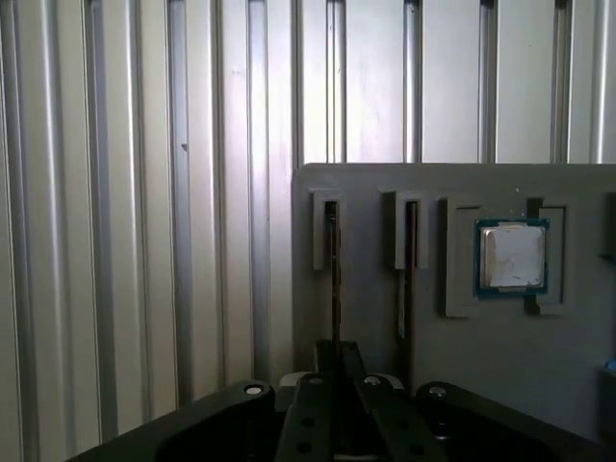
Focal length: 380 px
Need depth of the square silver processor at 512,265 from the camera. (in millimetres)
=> Maybe 179 millimetres.
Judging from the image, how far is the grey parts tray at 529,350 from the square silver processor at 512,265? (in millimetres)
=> 51 millimetres or so.
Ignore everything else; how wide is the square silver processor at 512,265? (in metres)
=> Best guess: 0.032 metres.
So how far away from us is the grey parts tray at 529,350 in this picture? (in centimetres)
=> Depth: 19.4 centimetres.
